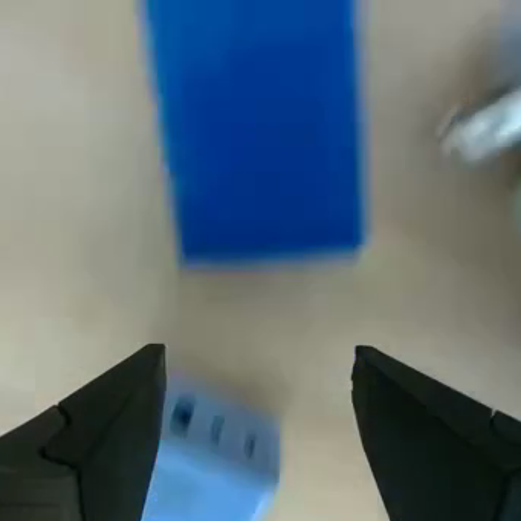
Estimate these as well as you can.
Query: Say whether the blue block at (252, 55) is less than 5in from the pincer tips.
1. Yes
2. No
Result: 1. Yes
